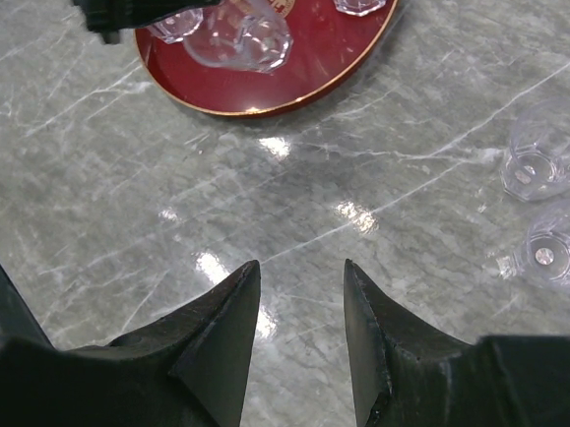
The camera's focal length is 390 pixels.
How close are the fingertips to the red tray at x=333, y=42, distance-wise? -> Around 12.7 inches.
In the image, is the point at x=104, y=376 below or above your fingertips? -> Below.
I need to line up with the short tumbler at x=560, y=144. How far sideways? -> 8.5 inches to the right.
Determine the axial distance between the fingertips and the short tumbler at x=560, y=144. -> Around 7.2 inches.
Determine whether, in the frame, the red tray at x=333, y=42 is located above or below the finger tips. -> Above.
